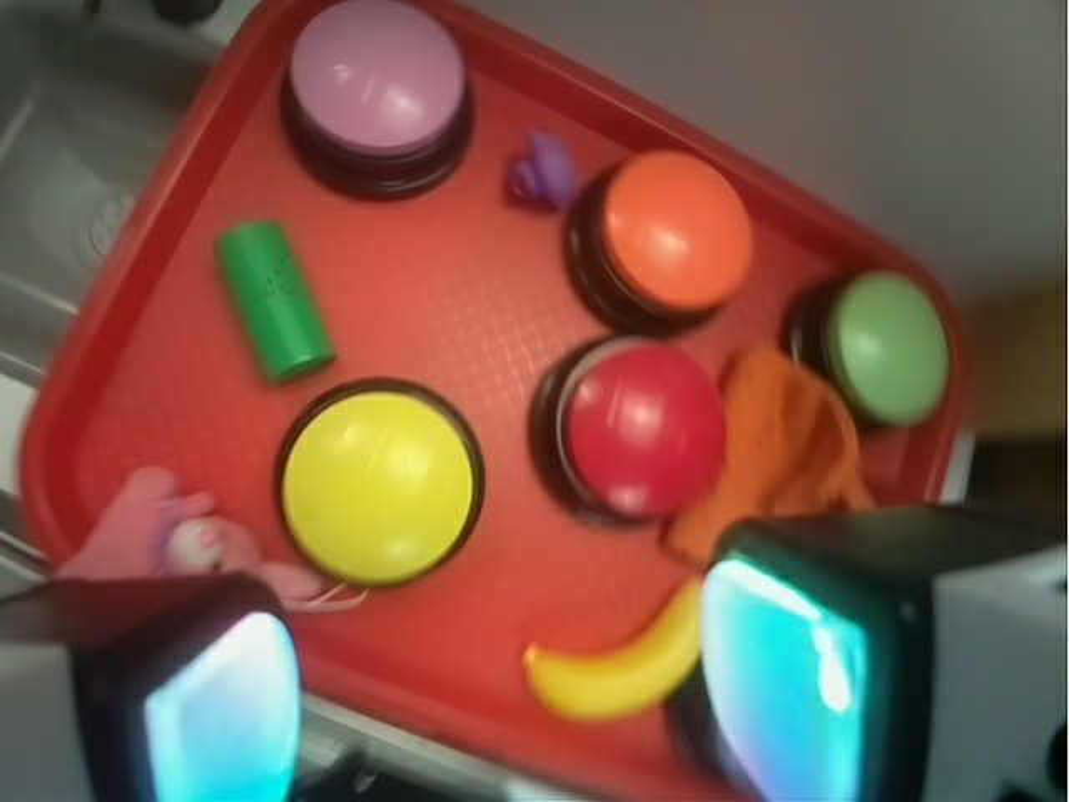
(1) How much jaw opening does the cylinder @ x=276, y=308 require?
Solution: Approximately 2.8 centimeters.
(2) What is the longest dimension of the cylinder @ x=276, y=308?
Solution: Looks like 6.2 centimeters.
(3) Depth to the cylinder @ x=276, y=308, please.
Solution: That's 20.7 centimeters.
